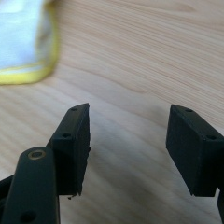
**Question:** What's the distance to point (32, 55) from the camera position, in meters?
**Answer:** Along the camera's viewing axis, point (32, 55) is 0.138 m out.

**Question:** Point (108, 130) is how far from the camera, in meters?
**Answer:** Point (108, 130) sits 0.119 m from the camera.

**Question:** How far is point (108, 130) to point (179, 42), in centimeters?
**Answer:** The vector from point (108, 130) to point (179, 42) has a length of 8.8 cm.

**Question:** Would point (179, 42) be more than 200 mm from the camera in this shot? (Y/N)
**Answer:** N

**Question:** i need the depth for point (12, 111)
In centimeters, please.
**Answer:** The distance between the lens and point (12, 111) is 12.4 cm.

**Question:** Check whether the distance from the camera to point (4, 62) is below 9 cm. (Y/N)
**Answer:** N

